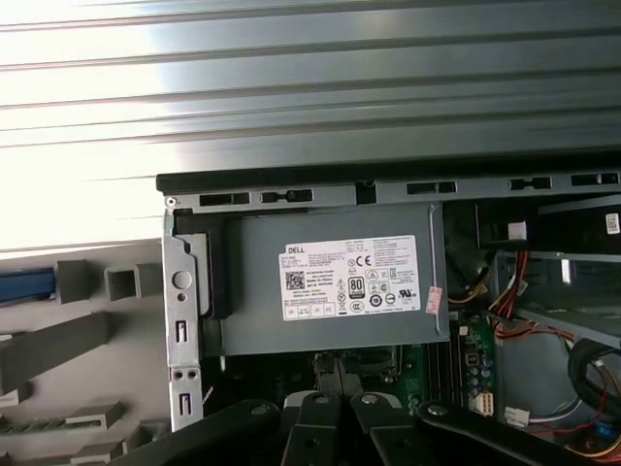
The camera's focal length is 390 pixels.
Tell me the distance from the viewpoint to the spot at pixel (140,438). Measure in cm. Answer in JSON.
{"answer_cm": 34.2}
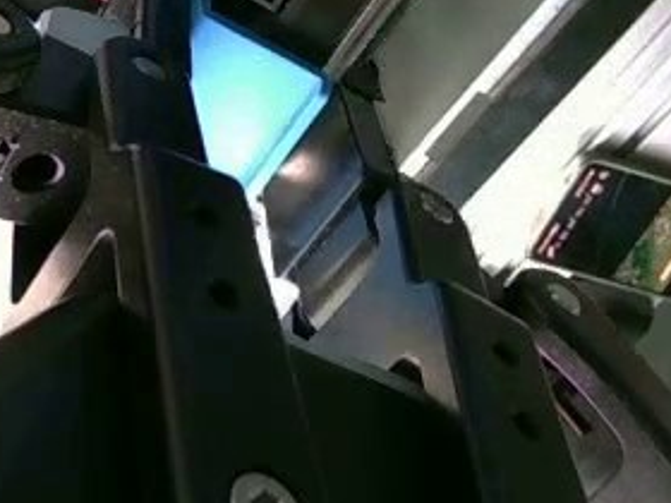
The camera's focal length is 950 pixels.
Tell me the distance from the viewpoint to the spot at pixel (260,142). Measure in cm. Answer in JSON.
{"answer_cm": 15.0}
